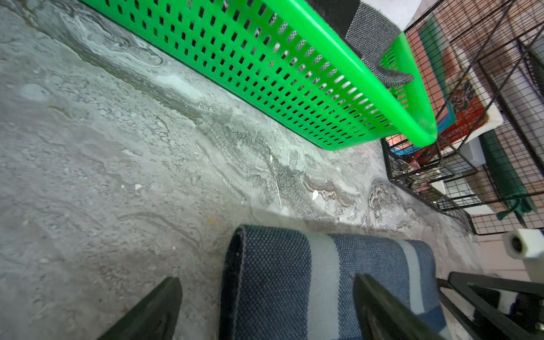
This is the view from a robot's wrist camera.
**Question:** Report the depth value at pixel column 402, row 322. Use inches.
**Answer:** 2.5 in

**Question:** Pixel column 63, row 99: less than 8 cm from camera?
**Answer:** no

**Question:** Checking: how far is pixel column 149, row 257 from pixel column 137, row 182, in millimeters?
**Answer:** 43 mm

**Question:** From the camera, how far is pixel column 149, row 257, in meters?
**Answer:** 0.109 m

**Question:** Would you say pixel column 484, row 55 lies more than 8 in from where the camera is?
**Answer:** yes

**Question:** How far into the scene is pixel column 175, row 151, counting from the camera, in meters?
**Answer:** 0.136 m

